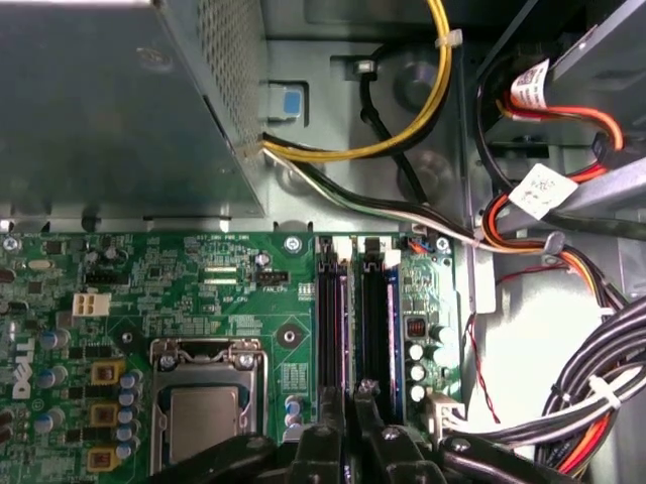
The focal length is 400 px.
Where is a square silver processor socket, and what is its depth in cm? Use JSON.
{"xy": [206, 413], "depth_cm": 17.7}
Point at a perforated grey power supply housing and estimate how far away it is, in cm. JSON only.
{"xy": [112, 100], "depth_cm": 8.1}
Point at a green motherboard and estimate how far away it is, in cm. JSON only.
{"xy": [202, 292], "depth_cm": 18.9}
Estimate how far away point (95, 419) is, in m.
0.175
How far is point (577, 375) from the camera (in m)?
0.146
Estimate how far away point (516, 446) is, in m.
0.145
